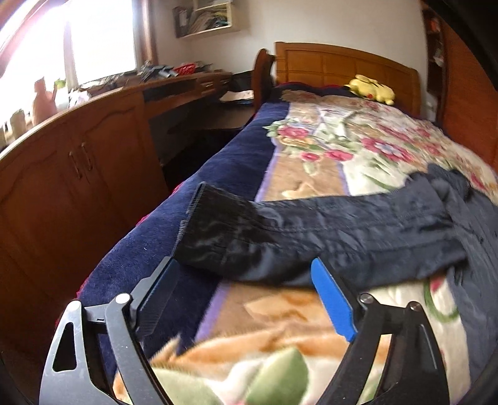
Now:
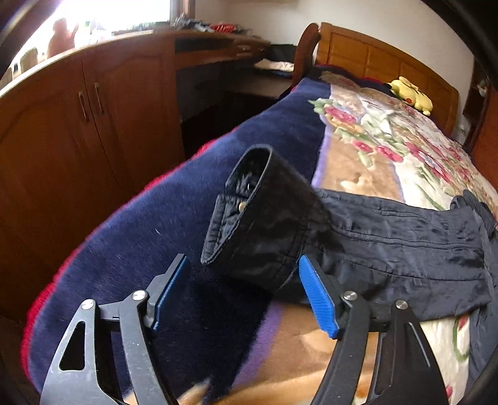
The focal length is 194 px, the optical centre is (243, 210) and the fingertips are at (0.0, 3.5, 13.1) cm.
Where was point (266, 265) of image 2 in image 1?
[205, 253]
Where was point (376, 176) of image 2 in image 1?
[318, 180]
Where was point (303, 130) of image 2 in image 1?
[253, 157]
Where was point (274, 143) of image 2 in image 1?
[226, 175]
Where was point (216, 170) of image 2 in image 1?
[181, 204]
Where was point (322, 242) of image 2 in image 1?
[248, 237]
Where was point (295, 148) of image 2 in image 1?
[243, 174]
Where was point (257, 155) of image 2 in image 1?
[199, 189]
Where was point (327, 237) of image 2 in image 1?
[253, 233]
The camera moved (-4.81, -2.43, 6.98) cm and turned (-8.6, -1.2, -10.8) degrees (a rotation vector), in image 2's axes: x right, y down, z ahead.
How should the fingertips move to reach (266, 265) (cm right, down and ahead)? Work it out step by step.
Same point in image 1: (205, 253)
Lens distortion: small
With the camera's turn undone = (205, 253) rotated by (8.6, 1.2, 10.8) degrees = (205, 216)
Shift in x = 205 - 266 = -61 px
Pixels from centre = 205 - 243 = -38 px
Depth = (focal length * move right - pixels from centre * move ahead) / shift = (194 * (-4.81) - (-38) * 6.98) / (-61) = (-933.14 - (-265.24)) / (-61) = -667.9 / (-61) = 10.9 cm
Right of the camera = (x - centre x) * depth / focal length = (266 - 243) * 10.9 / 194 = 1.3 cm
Down from the camera = (y - centre y) * depth / focal length = (265 - 210) * 10.9 / 194 = 3.1 cm
From the fingertips = (right, down, depth) - fingertips = (1.3, 3.1, 10.9) - (0.0, 3.5, 13.1) = (1.3, -0.4, -2.2) cm
Would closing now pinch that exact spot? yes
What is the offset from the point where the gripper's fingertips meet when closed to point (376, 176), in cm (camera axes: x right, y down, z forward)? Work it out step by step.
Same point in image 1: (318, 180)
Lens distortion: too large to triangulate
Estimated depth: about 23.4 cm
Right of the camera: about 19.6 cm
Down from the camera: about -5.0 cm
From the fingertips = (right, down, depth) - fingertips = (19.6, -5.0, 23.4) - (0.0, 3.5, 13.1) = (19.6, -8.5, 10.3) cm
Would closing now pinch that exact spot? no
